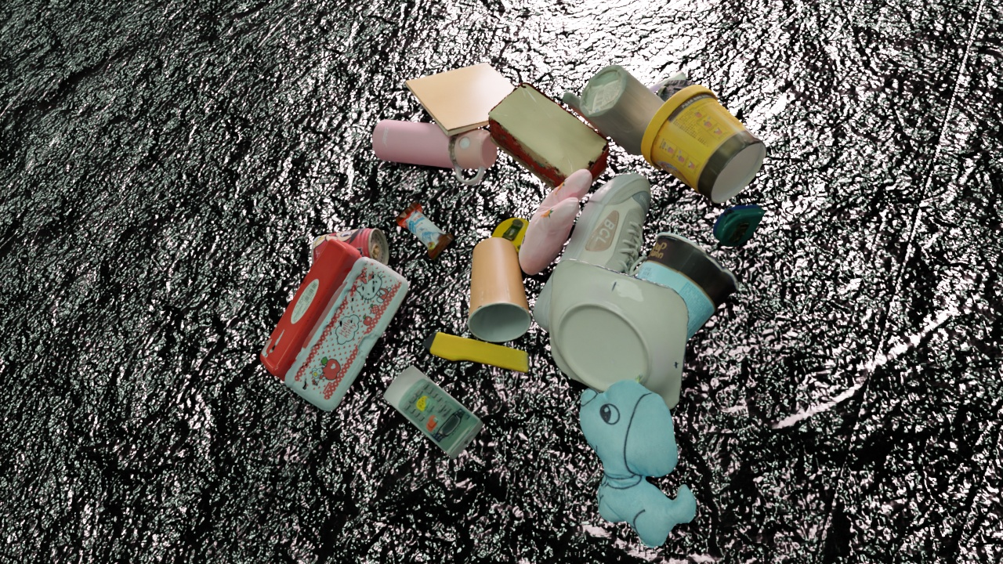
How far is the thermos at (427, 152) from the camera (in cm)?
111.1
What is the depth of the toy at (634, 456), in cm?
73.5
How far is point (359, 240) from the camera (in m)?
1.00
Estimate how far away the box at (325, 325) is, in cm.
95.0
